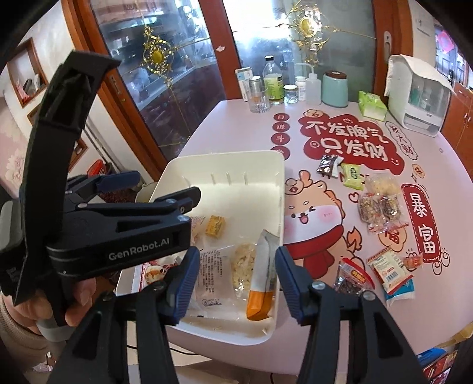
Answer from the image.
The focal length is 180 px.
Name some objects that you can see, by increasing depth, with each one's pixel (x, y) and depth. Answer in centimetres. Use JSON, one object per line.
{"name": "clear plastic snack bag", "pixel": [214, 296], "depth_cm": 22.3}
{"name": "orange and white packet", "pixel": [263, 279], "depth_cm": 22.4}
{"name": "clear plastic snack bag", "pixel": [351, 278], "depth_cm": 23.0}
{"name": "clear plastic snack bag", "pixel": [370, 212], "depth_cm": 27.1}
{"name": "clear plastic snack bag", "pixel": [242, 261], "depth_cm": 27.1}
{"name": "clear plastic snack bag", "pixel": [382, 184], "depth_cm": 29.4}
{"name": "small yellow snack packet", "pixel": [353, 179], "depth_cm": 33.0}
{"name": "small yellow snack packet", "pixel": [214, 228], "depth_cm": 33.0}
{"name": "white storage box", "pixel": [246, 189], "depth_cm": 39.1}
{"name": "green tissue pack", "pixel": [371, 105], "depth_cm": 44.5}
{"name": "teal canister", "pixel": [334, 92], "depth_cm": 50.1}
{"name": "green labeled bottle", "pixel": [272, 75], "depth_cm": 52.9}

